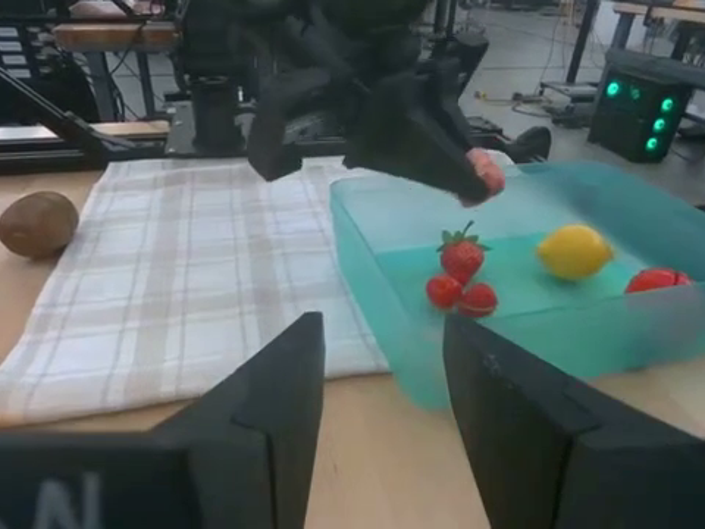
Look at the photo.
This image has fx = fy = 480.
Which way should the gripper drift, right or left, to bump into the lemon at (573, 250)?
right
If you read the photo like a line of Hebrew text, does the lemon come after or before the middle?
before
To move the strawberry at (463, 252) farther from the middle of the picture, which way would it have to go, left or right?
right
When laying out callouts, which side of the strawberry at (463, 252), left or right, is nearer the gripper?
left
